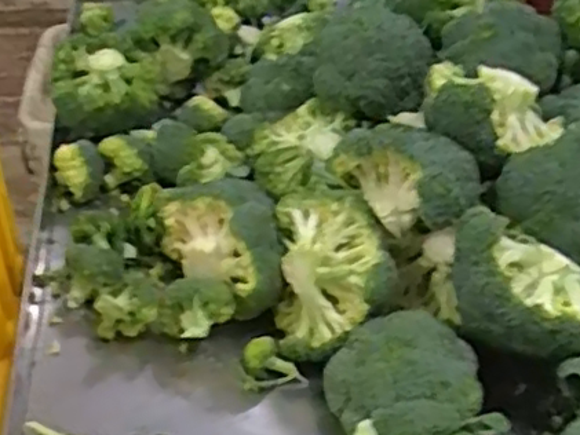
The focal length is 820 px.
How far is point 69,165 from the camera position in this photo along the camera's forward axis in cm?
85.6

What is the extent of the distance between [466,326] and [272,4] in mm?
669

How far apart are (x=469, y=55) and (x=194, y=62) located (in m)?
0.364

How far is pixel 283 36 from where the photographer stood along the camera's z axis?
1037 mm

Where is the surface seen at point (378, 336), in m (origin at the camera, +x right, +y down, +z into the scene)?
(0.068, 0.092, 0.632)

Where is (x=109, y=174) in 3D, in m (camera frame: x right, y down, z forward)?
(-0.191, -0.046, 0.872)

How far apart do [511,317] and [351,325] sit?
13.8 centimetres

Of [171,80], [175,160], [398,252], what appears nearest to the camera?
[398,252]

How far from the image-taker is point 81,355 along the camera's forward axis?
0.712 m

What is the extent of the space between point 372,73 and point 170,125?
0.761 ft

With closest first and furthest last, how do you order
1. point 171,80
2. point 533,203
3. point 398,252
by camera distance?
point 533,203 < point 398,252 < point 171,80

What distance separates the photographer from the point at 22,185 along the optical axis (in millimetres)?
2054

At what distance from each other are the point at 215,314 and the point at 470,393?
0.230 m

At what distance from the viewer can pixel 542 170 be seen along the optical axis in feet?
2.178

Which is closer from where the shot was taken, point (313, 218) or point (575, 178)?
point (575, 178)

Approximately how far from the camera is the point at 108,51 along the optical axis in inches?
35.88

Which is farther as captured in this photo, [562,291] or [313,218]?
[313,218]

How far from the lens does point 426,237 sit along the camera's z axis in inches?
28.34

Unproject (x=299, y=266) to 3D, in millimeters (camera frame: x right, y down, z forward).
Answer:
(8, 41, 689)

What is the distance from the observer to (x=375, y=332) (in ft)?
2.100

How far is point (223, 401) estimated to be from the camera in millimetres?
686

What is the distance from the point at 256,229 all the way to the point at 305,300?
0.074 meters
